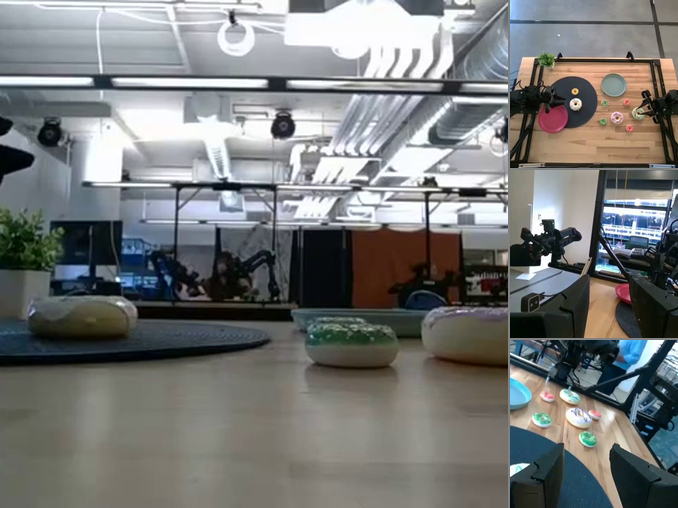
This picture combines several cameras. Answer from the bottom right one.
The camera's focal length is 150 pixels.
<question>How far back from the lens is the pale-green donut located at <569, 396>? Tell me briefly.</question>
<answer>Roughly 56.6cm.</answer>
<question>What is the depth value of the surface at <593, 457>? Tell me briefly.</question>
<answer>Roughly 36.7cm from the viewpoint.</answer>
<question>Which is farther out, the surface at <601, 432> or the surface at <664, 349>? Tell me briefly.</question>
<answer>That would be the surface at <664, 349>.</answer>
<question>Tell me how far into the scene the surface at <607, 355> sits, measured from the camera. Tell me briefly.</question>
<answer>Estimated at 54.1cm.</answer>
